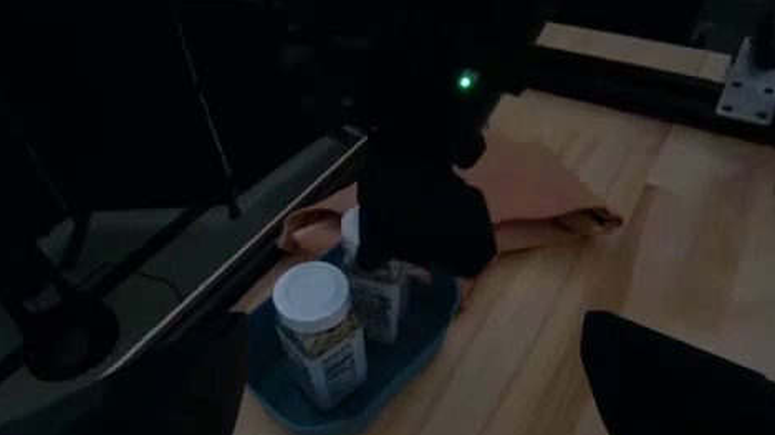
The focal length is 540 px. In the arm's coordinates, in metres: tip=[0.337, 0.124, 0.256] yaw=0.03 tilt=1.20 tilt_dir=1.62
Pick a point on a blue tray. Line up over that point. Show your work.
Blue tray: pixel (325, 430)
Where the gripper would land: below the picture
Error right in the picture ≈ -0.050 m
Error up in the picture ≈ 0.101 m
Picture right, in the arm's axes = (cos(yaw), sin(yaw)) = (cos(0.03), sin(0.03)) = (1.000, 0.030)
Picture up, in the arm's axes = (-sin(yaw), cos(yaw)) = (-0.030, 1.000)
Move = error right × picture right + error up × picture up = -0.050 × (1.000, 0.030) + 0.101 × (-0.030, 1.000) = (-0.053, 0.100) m
Target = tip + move = (0.337, 0.124) + (-0.053, 0.100) = (0.284, 0.224) m
Length of the move = √((-0.053)² + 0.100²) = 0.113 m
Already lined up (within 0.02 m)? 0.113 ≥ 0.02, so no
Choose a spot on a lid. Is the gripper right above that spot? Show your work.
Lid: pixel (310, 291)
Where the gripper would land: below the picture
Error right in the picture ≈ -0.054 m
Error up in the picture ≈ 0.148 m
Picture right, in the arm's axes = (cos(yaw), sin(yaw)) = (cos(0.03), sin(0.03)) = (1.000, 0.030)
Picture up, in the arm's axes = (-sin(yaw), cos(yaw)) = (-0.030, 1.000)
Move = error right × picture right + error up × picture up = -0.054 × (1.000, 0.030) + 0.148 × (-0.030, 1.000) = (-0.058, 0.146) m
Target = tip + move = (0.337, 0.124) + (-0.058, 0.146) = (0.279, 0.270) m
Length of the move = √((-0.058)² + 0.146²) = 0.157 m
Lined up (within 0.02 m)? 0.157 ≥ 0.02, so no
